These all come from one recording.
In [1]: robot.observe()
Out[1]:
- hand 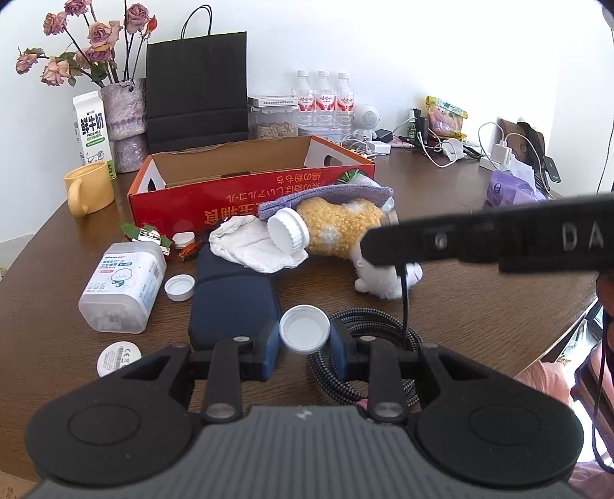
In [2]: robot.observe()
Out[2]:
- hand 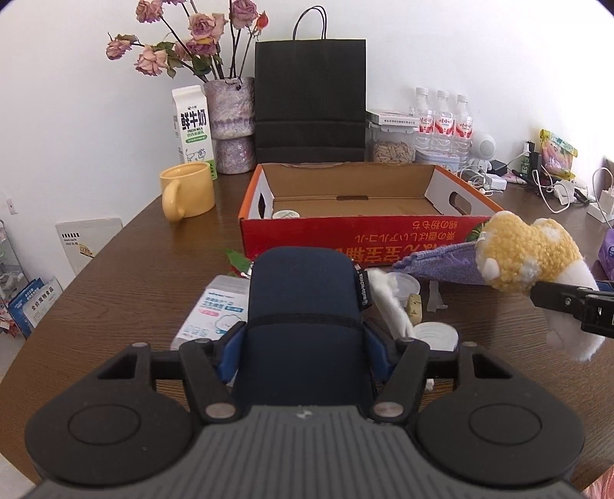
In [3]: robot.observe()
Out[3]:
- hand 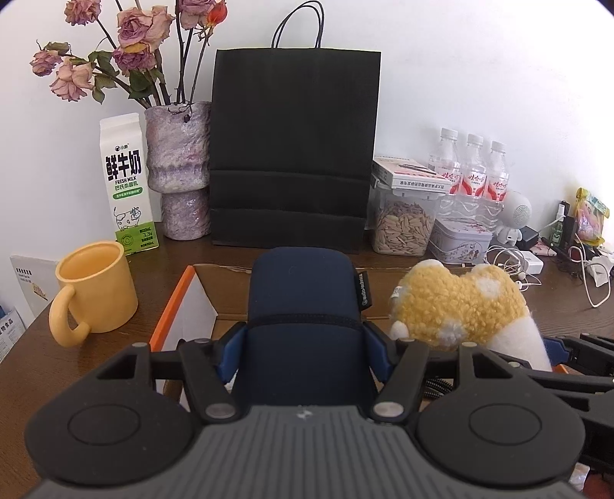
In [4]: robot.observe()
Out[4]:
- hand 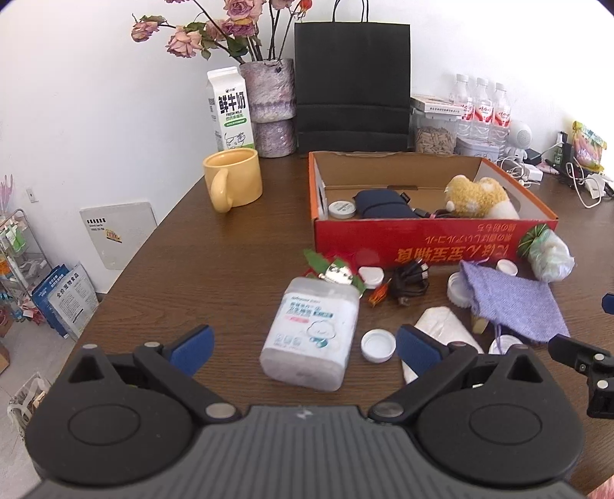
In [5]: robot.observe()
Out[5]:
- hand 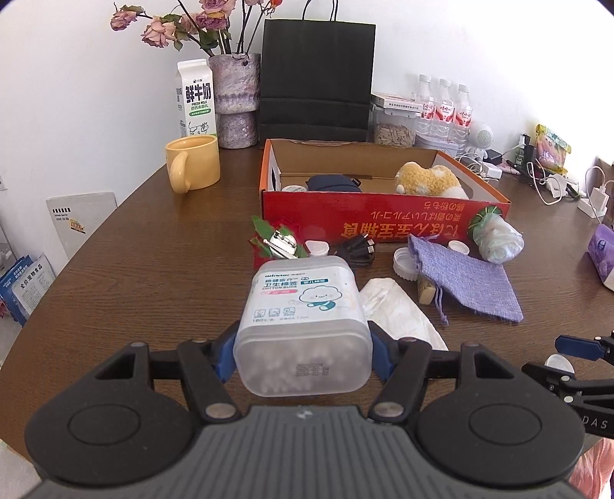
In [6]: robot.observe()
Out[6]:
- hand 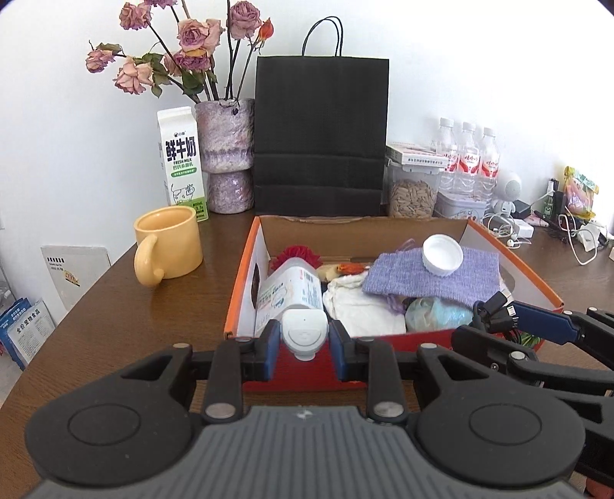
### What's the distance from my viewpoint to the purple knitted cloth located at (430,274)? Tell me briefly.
The purple knitted cloth located at (430,274) sits about 24.8 cm away.

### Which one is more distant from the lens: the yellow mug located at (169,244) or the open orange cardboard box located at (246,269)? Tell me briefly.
The yellow mug sits farther back.

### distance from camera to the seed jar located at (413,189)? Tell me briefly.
Approximately 53.2 cm.

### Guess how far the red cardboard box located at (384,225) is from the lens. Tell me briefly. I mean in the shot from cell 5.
I'd say 31.4 cm.

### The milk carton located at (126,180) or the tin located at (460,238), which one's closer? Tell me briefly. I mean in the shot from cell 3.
Going with the milk carton.

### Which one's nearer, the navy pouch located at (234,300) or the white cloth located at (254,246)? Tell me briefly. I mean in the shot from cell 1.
The navy pouch is closest.

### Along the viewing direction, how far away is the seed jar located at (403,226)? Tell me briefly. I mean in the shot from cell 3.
Close to 44.5 cm.

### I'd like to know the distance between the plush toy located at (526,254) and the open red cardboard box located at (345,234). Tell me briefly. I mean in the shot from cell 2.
Around 17.8 cm.

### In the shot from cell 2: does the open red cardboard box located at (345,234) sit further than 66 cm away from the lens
no

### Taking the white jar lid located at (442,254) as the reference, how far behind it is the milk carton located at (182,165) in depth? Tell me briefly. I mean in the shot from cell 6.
23.8 cm behind.

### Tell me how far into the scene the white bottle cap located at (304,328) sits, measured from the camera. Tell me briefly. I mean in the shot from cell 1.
Maybe 13.7 cm.

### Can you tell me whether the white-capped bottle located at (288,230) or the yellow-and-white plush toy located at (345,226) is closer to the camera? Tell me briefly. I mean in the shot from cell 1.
the white-capped bottle

